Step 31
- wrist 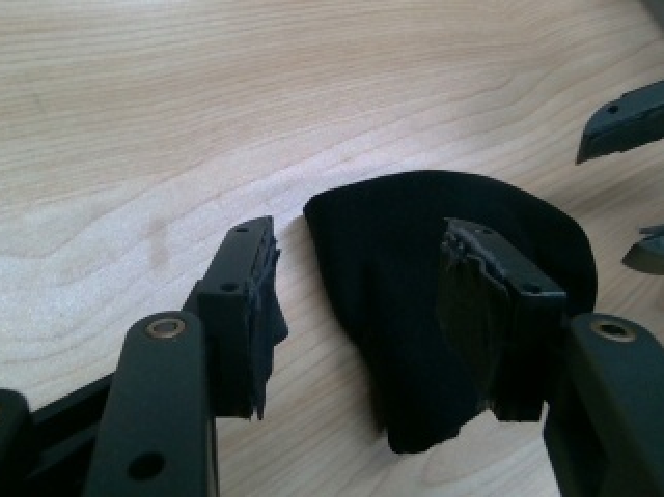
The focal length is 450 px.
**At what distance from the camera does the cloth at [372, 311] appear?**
~15.8 centimetres.

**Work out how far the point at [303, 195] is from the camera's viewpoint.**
~16.8 centimetres.

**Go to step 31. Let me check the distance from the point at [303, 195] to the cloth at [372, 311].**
~4.9 centimetres.

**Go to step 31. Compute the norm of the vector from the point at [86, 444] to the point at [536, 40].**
~27.0 centimetres.

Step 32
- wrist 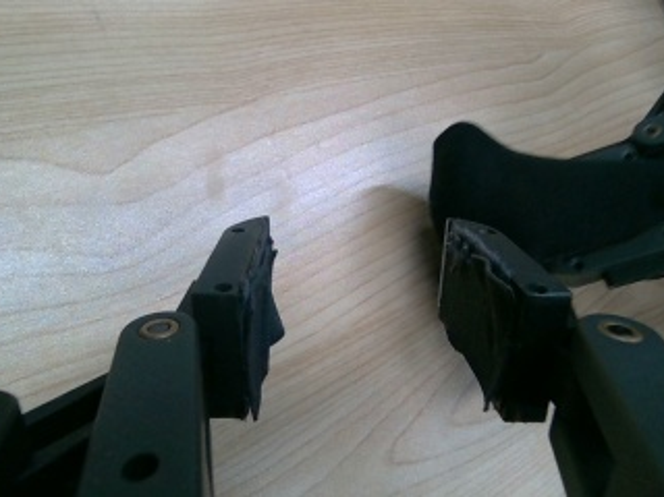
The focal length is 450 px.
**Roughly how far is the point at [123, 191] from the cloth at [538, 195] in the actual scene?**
~12.8 centimetres.

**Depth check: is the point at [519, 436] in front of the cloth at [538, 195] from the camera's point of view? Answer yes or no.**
No.

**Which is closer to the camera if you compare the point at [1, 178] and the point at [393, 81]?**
The point at [1, 178].

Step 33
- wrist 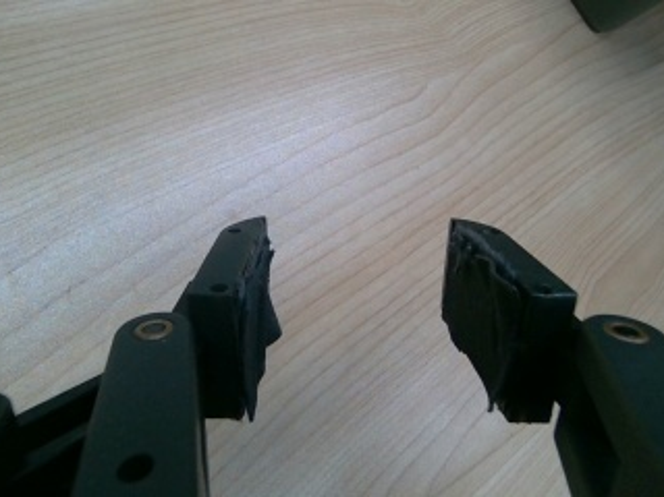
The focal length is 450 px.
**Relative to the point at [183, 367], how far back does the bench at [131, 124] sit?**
~7.7 centimetres.

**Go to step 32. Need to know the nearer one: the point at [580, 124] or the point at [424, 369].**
The point at [424, 369].

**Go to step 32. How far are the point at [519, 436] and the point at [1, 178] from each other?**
~19.3 centimetres.

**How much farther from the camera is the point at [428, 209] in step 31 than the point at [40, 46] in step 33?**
4.3 centimetres.

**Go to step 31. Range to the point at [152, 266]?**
~14.1 centimetres.

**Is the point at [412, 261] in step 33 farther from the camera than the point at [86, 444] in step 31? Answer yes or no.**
Yes.

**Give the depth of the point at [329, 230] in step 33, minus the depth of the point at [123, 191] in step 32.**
3.1 centimetres.

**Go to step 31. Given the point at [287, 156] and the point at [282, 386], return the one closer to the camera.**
The point at [282, 386].

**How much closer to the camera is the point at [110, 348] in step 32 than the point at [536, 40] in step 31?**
12.3 centimetres.

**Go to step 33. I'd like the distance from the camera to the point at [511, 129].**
~21.8 centimetres.

